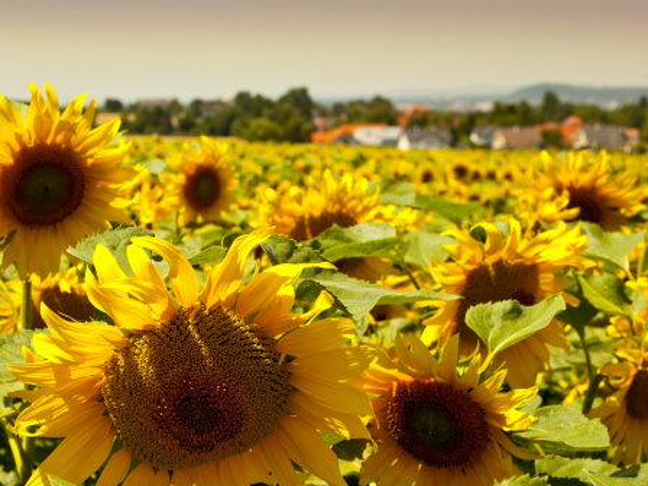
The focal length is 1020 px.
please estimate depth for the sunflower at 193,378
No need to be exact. approx. 32 inches
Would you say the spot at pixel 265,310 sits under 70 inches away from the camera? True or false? true
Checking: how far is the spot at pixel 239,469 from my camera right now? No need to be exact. approx. 33 inches
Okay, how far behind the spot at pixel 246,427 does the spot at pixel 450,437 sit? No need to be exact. approx. 6 inches
